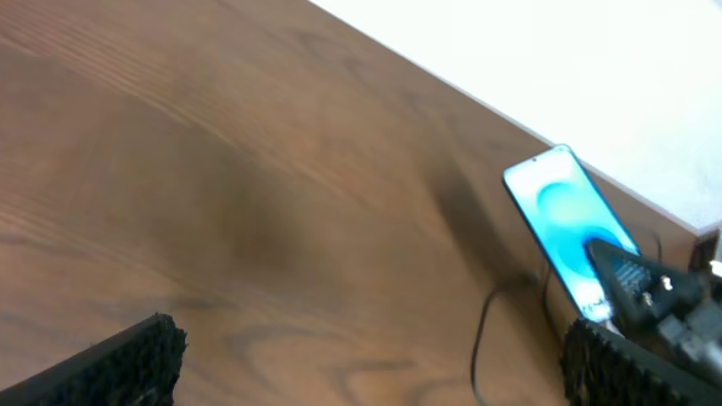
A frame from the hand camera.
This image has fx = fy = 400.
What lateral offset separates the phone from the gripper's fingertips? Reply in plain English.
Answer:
It's 17.7 cm right.
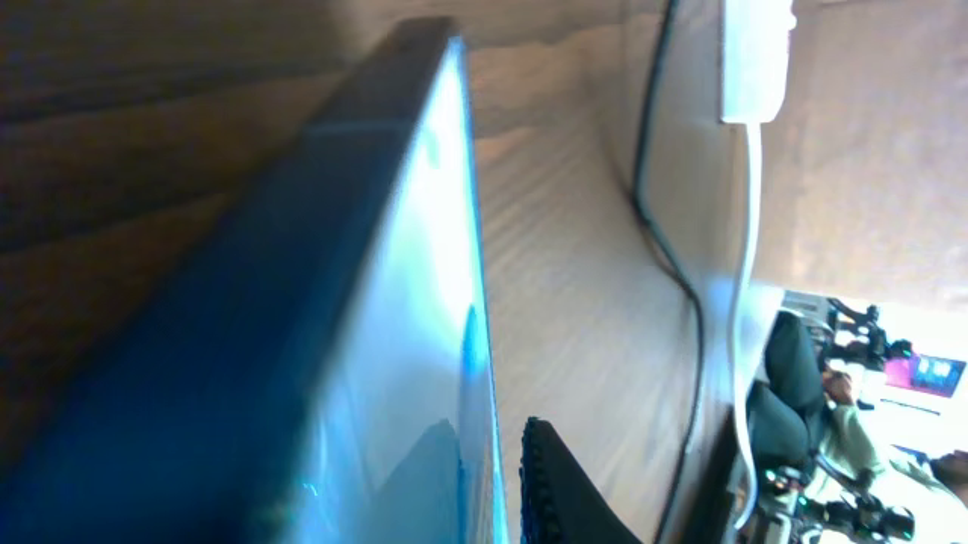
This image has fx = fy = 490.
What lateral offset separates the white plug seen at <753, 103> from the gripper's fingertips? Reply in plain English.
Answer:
It's 15.9 cm right.
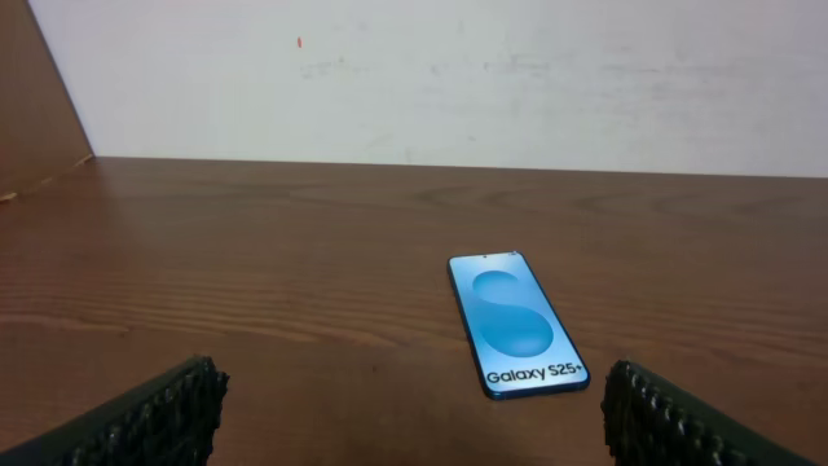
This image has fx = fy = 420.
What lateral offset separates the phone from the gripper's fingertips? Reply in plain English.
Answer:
It's 7.9 cm right.
